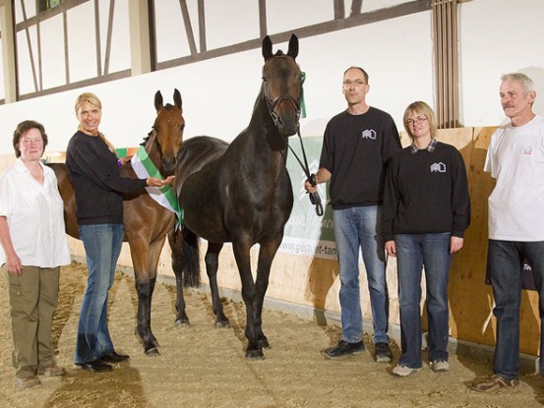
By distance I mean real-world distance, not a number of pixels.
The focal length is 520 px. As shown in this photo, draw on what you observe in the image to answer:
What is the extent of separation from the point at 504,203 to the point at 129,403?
2.40 m

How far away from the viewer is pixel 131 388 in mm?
3253

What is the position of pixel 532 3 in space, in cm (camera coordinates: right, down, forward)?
(173, -134, 342)

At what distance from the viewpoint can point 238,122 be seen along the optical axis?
5.95 metres

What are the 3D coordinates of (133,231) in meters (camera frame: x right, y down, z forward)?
(-1.01, 0.20, 3.79)

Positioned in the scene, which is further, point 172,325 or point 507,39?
point 172,325

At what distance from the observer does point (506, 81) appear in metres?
2.72

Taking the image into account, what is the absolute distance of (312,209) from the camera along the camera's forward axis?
4897mm

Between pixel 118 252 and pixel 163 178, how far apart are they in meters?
0.62

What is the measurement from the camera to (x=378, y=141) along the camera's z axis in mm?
3415

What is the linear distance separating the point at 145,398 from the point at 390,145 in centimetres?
220

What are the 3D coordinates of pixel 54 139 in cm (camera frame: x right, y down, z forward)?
(-400, -119, 959)

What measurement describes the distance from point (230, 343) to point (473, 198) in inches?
84.9

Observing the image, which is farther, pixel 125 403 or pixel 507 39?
pixel 507 39

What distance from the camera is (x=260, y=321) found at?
12.7ft

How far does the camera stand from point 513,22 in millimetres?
3524

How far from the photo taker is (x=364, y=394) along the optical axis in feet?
9.99

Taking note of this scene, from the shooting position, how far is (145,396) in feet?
10.3

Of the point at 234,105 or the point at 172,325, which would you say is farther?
the point at 234,105

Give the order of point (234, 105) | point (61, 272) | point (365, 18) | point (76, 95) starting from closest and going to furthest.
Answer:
point (365, 18) → point (234, 105) → point (61, 272) → point (76, 95)

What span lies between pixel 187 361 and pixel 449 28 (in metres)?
3.13

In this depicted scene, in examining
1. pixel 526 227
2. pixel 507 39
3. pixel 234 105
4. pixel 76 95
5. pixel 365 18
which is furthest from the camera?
pixel 76 95

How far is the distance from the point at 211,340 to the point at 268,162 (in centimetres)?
161
